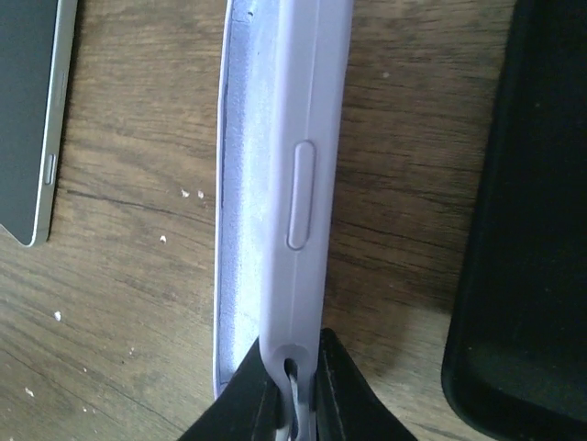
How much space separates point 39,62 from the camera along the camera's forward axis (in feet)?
0.542

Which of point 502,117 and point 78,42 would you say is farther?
point 78,42

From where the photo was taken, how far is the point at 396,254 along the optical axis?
0.111m

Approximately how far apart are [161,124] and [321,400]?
0.124m

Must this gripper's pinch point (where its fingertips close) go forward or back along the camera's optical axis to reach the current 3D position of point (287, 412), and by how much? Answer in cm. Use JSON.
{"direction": "back", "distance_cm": 2.8}

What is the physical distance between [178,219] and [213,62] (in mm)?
64

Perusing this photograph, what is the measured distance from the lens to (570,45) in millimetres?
79

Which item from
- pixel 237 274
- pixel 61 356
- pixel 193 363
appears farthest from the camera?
pixel 61 356

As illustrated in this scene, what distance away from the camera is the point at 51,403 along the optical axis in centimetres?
22.6

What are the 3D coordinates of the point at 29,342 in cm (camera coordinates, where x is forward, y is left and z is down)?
(22.8, 16.8, 7.8)

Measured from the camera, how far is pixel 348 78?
0.109 metres

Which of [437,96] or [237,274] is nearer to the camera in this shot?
[437,96]

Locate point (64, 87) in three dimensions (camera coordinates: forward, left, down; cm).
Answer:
(16.7, 10.7, -6.3)

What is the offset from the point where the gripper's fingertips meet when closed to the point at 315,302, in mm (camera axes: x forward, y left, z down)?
(-30, -3, -20)

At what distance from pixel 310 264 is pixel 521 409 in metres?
0.079

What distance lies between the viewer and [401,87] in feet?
0.337

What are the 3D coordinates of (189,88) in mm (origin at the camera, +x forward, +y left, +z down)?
(138, 40, -51)

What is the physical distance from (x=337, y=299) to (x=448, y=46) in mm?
83

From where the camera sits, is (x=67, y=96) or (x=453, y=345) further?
(x=67, y=96)

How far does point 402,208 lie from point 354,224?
16 millimetres

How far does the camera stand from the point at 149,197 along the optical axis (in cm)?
15.8

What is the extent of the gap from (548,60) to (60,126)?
0.643 feet

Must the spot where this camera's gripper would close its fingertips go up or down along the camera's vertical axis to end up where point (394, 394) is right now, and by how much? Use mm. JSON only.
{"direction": "down", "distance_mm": 23}

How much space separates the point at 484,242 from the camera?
0.093 m

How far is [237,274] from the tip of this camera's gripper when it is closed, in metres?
0.045

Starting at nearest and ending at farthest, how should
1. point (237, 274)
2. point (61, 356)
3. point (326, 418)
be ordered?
point (326, 418)
point (237, 274)
point (61, 356)

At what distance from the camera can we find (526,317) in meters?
0.091
